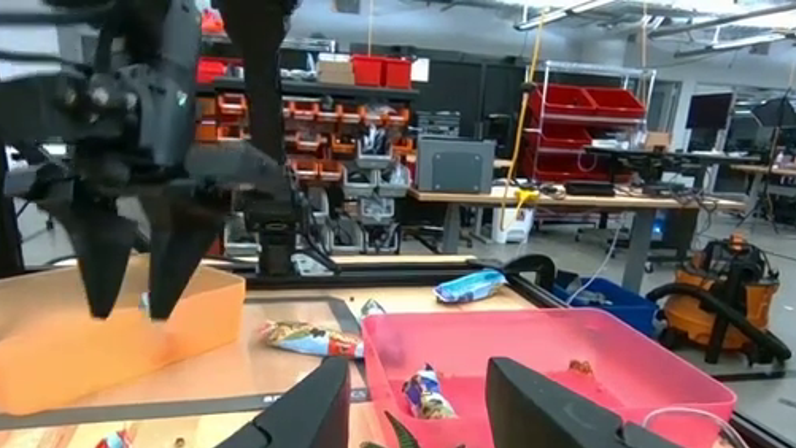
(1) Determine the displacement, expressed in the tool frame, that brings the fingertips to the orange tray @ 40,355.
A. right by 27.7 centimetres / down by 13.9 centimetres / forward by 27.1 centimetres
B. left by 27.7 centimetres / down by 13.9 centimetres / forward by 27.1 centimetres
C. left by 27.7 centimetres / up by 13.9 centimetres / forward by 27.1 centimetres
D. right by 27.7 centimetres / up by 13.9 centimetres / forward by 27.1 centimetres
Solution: B
